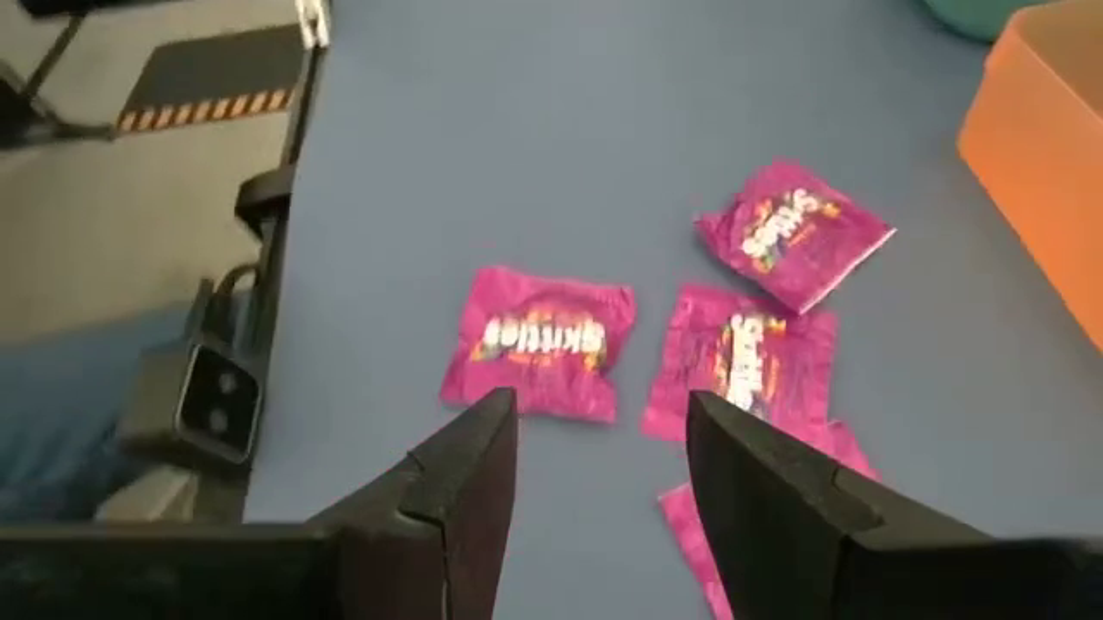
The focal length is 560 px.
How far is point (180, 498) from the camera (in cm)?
25.4
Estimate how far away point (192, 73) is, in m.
1.863
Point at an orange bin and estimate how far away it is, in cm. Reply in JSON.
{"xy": [1031, 131], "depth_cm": 25.0}
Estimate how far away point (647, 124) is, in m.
0.338
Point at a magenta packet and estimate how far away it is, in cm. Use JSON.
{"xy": [545, 326], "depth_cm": 26.4}
